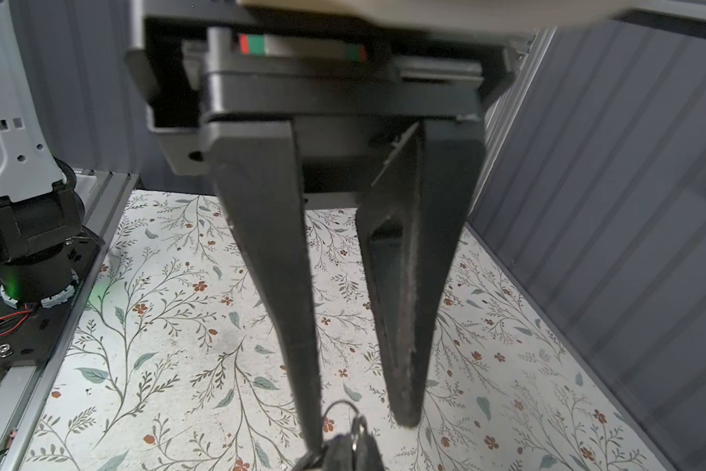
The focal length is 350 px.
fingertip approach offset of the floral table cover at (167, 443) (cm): 16.5
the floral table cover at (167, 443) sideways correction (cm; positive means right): -17.8
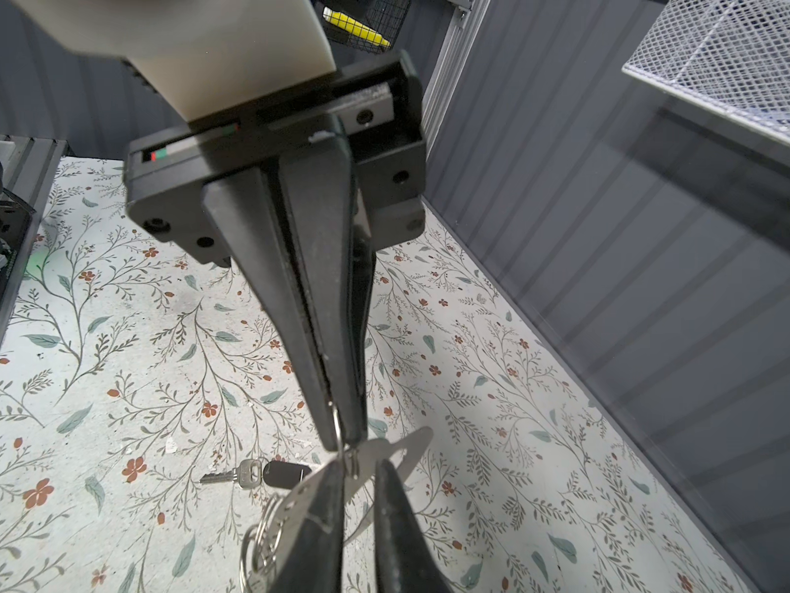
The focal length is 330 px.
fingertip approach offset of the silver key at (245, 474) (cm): 14.3
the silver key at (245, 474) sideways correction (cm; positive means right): -10.5
